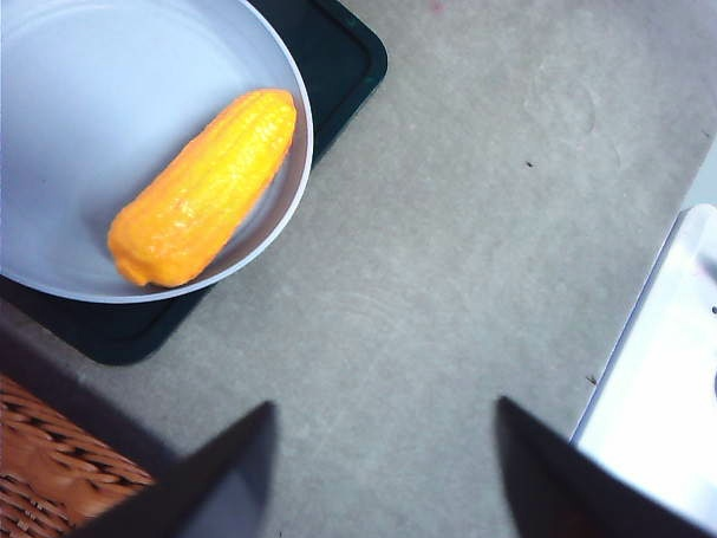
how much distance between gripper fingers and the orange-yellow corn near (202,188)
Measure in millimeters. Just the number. 190
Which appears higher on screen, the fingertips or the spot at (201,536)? the fingertips
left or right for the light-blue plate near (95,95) left
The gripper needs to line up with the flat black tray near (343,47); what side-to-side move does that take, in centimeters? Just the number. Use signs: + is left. 3.1
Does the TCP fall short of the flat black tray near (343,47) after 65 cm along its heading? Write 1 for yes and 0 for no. 0
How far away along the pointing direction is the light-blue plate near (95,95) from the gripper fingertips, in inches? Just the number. 8.8
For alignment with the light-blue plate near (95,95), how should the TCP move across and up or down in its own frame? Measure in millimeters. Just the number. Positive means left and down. (169, -64)
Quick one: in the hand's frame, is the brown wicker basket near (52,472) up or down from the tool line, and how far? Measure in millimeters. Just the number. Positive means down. 83
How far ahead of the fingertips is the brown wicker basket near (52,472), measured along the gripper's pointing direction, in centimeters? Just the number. 8.1
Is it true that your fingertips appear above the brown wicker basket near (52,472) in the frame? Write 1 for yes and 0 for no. 1
